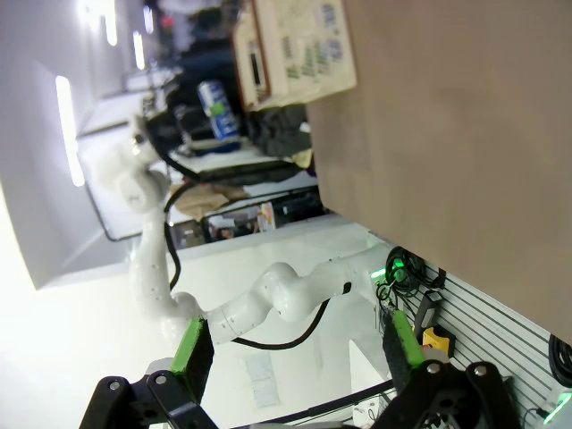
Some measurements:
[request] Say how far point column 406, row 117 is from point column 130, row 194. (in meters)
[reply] 0.62 metres.
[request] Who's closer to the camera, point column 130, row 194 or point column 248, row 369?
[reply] Point column 130, row 194.
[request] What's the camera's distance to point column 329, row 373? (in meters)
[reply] 1.96 metres.
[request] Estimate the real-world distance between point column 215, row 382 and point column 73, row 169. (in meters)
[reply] 1.62 metres.
